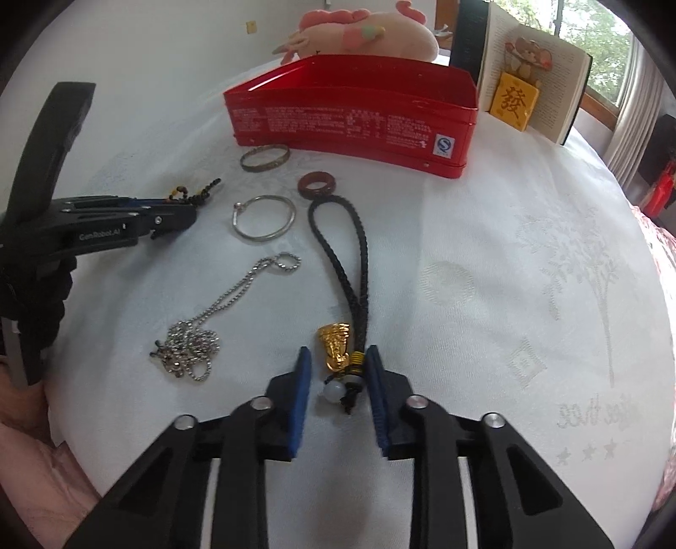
What's the distance to the surface at [334, 266] from the camera position, in mm?

149

How far is the surface at [242, 259] located from the surface at [334, 266], in mm?

60

The surface at [394, 73] and the surface at [536, 291]: distance, in mm?

362

Tell me if the surface at [394, 73] is farther away than the surface at [536, 291]. (Y/N)

Y

Can you tell how far the surface at [453, 247] is from the camera, in mm?

153

Need depth of the surface at [242, 259] from the camera. In mm, please.

158

